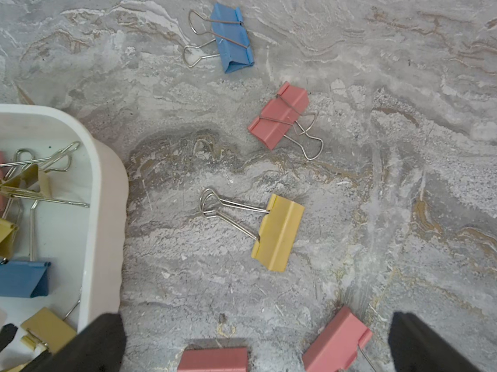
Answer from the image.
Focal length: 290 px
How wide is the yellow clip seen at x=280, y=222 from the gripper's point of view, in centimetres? 3.0 centimetres
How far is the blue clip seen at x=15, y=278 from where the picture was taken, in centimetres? 23.2 centimetres
